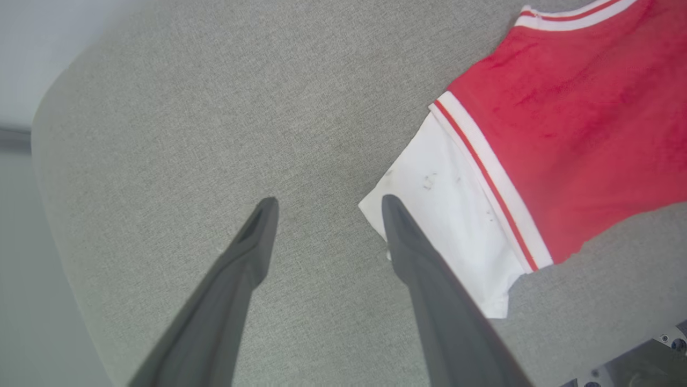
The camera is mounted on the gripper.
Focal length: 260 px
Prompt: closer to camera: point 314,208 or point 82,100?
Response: Weighing point 314,208 against point 82,100 for camera distance, the nearer is point 314,208.

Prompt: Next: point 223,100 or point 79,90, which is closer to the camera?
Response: For point 223,100 versus point 79,90, closer to the camera is point 223,100.

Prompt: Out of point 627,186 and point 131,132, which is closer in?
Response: From the camera's viewpoint, the closer of point 627,186 and point 131,132 is point 627,186.

